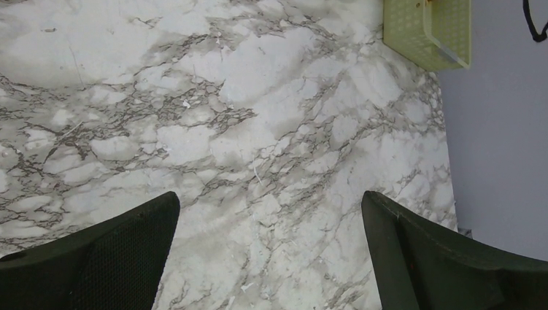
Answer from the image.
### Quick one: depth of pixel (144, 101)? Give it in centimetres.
Looks like 31.3 centimetres.

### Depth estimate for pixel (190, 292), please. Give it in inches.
About 13.2 inches from the camera.

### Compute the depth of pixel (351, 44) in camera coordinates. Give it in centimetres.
The camera is 52.4 centimetres from pixel (351, 44).

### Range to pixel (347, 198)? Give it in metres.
0.504 metres, roughly.

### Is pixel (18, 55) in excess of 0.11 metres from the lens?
Yes

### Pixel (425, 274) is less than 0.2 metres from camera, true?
Yes

